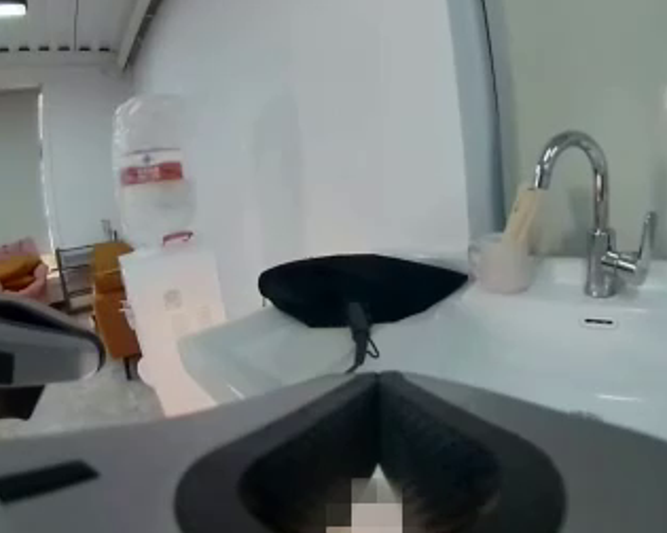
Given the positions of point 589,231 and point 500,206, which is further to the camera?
point 500,206

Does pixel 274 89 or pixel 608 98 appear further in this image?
pixel 274 89

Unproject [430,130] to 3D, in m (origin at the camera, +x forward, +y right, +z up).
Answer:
(0.614, 0.204, 0.287)

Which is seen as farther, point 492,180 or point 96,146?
point 96,146

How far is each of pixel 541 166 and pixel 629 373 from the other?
1.101ft

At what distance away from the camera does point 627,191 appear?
45.1 cm

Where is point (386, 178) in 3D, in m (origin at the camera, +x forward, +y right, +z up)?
(0.738, 0.126, 0.210)

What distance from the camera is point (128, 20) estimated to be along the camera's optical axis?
7.783ft

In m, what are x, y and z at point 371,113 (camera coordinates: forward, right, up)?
(0.720, 0.089, 0.375)

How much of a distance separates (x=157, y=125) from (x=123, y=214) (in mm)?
299

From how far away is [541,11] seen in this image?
1.502ft

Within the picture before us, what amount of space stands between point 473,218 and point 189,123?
2.979ft

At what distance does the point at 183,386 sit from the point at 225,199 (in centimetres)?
84.1

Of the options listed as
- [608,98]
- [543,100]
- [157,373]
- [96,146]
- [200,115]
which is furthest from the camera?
[96,146]

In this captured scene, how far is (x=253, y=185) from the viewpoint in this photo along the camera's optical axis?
4.041 feet

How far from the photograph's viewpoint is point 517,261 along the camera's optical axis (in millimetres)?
475

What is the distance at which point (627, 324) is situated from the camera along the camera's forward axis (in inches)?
13.82

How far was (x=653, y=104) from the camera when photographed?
366 millimetres

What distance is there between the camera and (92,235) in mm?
3296

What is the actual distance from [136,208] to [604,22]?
1286 millimetres

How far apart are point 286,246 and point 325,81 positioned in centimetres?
57.3

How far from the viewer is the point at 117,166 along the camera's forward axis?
0.877 metres

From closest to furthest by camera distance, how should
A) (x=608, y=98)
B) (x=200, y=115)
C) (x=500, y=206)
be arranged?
(x=608, y=98)
(x=500, y=206)
(x=200, y=115)
